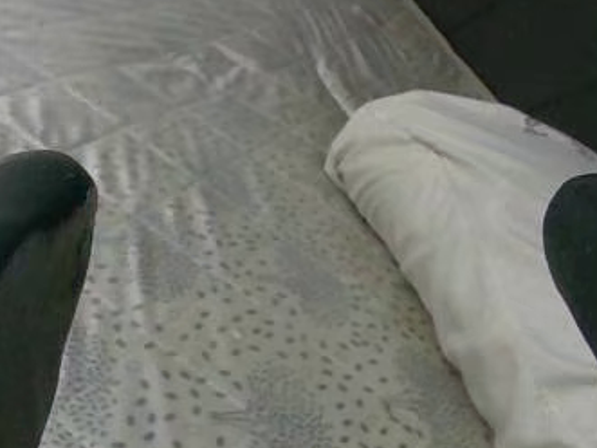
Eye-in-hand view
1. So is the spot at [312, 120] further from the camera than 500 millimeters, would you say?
yep
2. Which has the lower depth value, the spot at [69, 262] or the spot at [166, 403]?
the spot at [69, 262]
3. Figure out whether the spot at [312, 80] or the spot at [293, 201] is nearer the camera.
the spot at [293, 201]
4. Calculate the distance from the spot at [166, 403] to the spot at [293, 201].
approximately 294 millimeters
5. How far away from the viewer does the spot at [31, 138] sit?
approximately 651 millimeters
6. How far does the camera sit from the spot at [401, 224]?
approximately 692 millimeters
